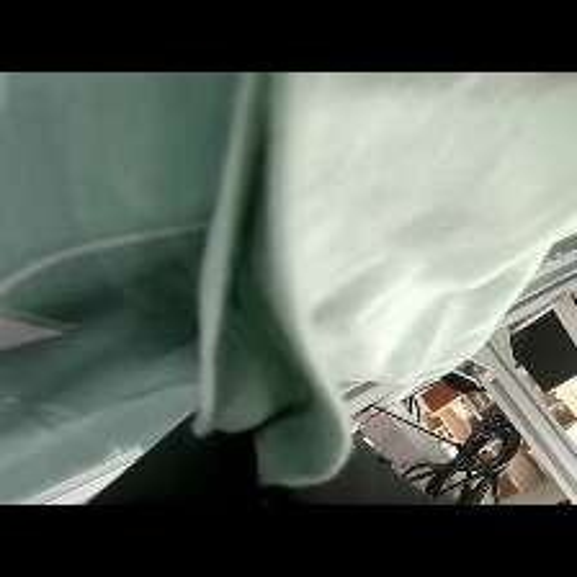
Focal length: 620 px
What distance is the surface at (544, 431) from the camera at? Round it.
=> ~41 centimeters
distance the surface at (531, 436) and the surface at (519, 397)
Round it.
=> ~3 centimeters
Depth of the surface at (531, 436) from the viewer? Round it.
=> ~42 centimeters
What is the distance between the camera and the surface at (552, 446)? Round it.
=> ~41 centimeters
